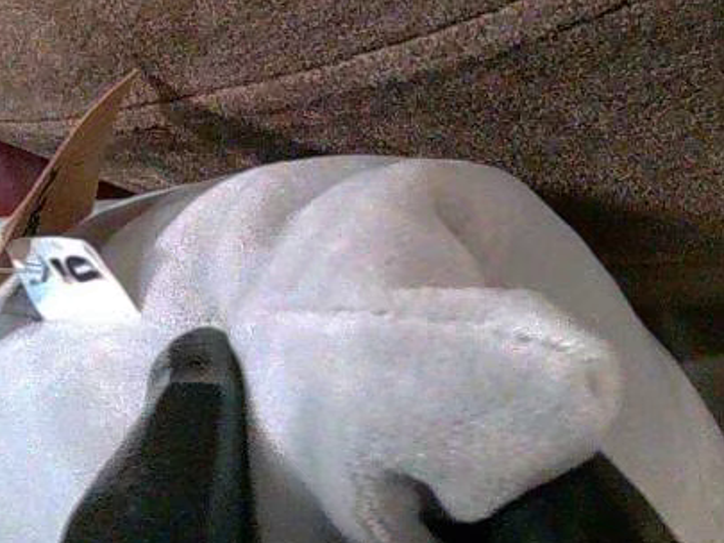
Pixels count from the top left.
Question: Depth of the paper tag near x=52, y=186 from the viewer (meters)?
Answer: I'd say 0.140 meters.

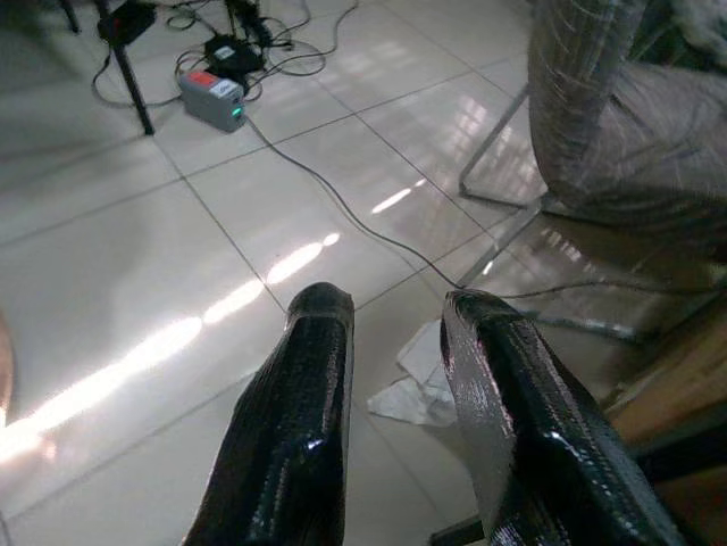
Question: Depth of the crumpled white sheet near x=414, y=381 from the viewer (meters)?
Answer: I'd say 0.885 meters.

